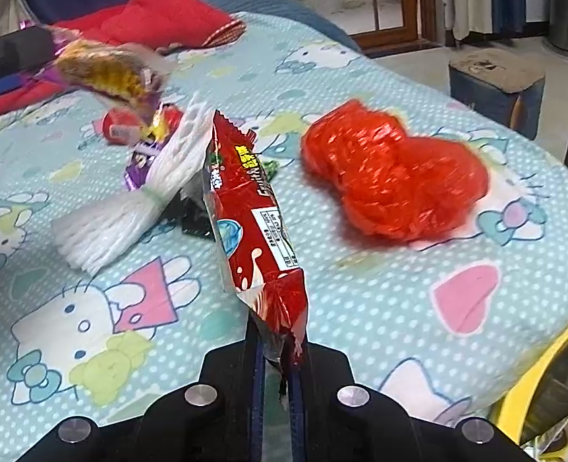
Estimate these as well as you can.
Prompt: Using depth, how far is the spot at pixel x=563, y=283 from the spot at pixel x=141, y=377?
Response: about 212 millimeters

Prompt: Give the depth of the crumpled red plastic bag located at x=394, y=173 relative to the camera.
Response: about 189 millimeters

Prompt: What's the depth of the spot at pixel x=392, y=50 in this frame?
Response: about 1915 millimeters

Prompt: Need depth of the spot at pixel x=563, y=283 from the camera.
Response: about 169 millimeters

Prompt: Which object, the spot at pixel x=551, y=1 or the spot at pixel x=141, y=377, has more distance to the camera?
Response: the spot at pixel x=551, y=1

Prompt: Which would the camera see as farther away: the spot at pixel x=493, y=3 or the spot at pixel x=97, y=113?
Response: the spot at pixel x=493, y=3

